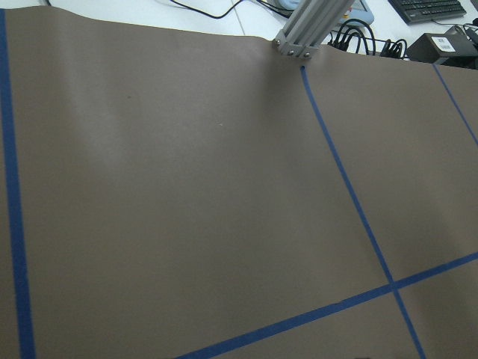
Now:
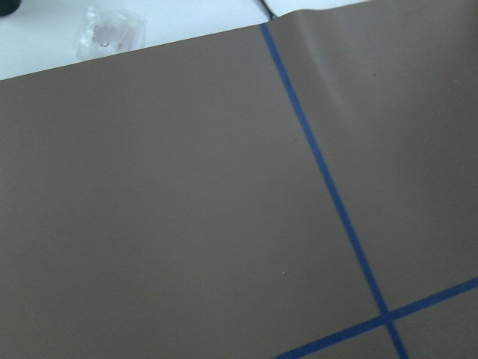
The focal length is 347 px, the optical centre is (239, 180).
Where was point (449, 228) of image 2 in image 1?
[192, 274]
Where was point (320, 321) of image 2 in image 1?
out of view
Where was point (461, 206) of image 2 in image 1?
[212, 249]
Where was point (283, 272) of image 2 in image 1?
out of view
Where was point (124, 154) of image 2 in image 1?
out of view
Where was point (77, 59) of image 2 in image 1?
out of view
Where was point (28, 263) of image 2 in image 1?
out of view
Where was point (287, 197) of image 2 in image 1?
out of view
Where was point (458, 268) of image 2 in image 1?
[191, 326]
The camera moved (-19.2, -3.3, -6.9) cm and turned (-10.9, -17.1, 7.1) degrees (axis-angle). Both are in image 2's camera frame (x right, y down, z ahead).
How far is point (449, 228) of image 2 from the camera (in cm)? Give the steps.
Match in image 1: (192, 274)
Lens distortion: small
Without the rotation = (192, 274) rotated by (10.9, 17.1, -7.1) degrees = (304, 205)
Parallax in x = 304 - 449 = -145 px
Pixels from centre = 304 - 239 = 65 px
Depth = (focal length * move right - pixels from centre * move ahead) / parallax = (347 * (-19.2) - 65 * (-6.9)) / (-145) = (-6662.4 - (-448.5)) / (-145) = -6213.9 / (-145) = 42.9 cm
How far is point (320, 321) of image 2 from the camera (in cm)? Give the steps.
Match in image 1: out of view, so can't triangulate
Depth by eye ≈ 37.8 cm
